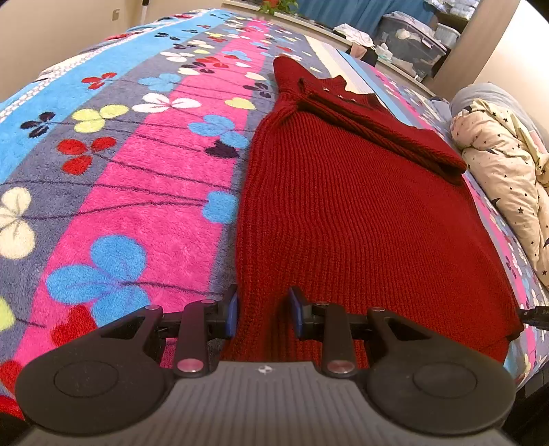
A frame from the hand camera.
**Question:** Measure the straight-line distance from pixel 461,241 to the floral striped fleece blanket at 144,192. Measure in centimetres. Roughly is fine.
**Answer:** approximately 41 cm

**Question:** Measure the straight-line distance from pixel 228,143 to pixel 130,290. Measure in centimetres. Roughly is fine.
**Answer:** approximately 18 cm

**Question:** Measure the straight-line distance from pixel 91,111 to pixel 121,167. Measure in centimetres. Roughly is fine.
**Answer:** approximately 12 cm

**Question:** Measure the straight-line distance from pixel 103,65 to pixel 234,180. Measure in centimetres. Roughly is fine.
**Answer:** approximately 35 cm

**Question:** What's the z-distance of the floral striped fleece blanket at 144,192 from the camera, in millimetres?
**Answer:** approximately 189 mm

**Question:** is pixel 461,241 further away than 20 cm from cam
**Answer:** yes

